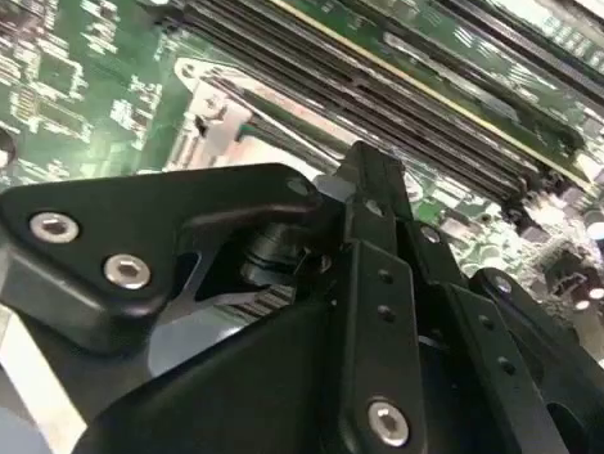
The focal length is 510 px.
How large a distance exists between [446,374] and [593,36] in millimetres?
127

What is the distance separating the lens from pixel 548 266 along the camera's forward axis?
21.4 cm

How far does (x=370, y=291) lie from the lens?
8.7 cm

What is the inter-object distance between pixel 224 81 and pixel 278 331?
5.11 inches

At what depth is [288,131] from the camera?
19.2cm

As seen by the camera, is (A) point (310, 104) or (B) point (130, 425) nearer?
(B) point (130, 425)

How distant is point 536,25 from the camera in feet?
0.504

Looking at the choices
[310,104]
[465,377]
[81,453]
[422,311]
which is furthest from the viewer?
[310,104]

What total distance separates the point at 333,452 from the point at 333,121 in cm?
14.2

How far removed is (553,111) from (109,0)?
16.0 centimetres

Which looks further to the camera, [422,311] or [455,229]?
[455,229]

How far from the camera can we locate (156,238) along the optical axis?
8.2 centimetres

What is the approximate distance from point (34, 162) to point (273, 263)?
0.554 feet

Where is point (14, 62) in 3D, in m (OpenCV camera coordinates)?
(-0.112, -0.064, 0.201)

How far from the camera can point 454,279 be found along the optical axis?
0.112 meters

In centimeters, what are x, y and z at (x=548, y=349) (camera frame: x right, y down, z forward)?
(5.0, 2.5, 10.2)

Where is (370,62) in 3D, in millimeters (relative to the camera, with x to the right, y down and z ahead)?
(24, -56, 171)

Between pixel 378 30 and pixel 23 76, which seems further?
pixel 23 76

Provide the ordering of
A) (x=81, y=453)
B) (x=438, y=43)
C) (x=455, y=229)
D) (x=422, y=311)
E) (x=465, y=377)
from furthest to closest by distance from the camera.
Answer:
1. (x=455, y=229)
2. (x=438, y=43)
3. (x=422, y=311)
4. (x=465, y=377)
5. (x=81, y=453)

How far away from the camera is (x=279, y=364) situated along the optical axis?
0.076m

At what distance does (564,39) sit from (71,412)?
166 mm

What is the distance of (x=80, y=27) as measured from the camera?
186 mm

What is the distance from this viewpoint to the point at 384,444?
6.2cm
